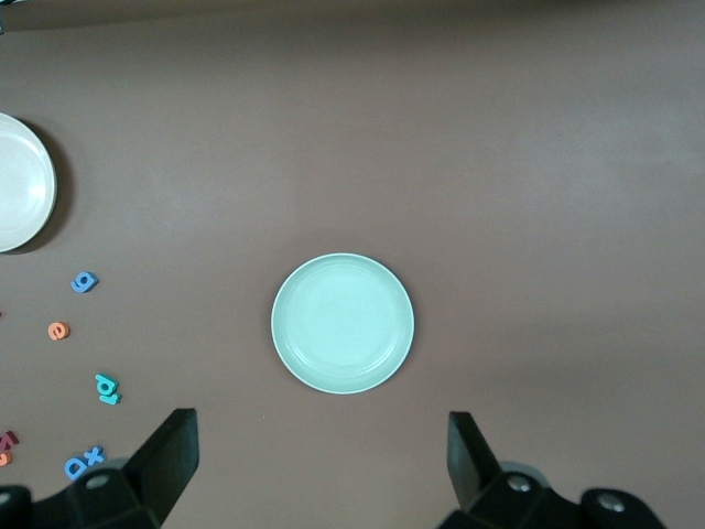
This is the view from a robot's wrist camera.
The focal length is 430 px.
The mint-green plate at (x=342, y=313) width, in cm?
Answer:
19.9 cm.
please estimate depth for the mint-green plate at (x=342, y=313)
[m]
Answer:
0.612 m.
